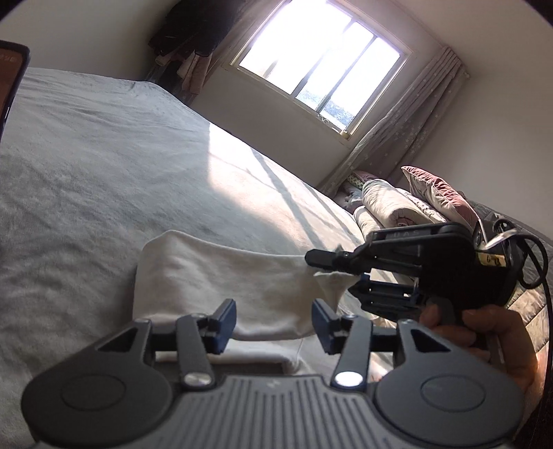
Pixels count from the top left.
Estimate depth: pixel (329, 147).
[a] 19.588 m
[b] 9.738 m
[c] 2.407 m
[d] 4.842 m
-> [c] 2.407 m
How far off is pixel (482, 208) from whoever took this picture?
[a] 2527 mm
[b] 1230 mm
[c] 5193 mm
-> [b] 1230 mm
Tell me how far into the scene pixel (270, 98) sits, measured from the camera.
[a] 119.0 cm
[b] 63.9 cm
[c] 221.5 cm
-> [c] 221.5 cm
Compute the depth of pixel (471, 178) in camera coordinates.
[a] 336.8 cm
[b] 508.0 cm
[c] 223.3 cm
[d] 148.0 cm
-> [d] 148.0 cm
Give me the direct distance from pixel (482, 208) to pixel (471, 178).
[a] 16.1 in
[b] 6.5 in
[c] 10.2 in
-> [a] 16.1 in
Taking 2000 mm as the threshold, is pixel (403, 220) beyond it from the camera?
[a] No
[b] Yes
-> [a] No
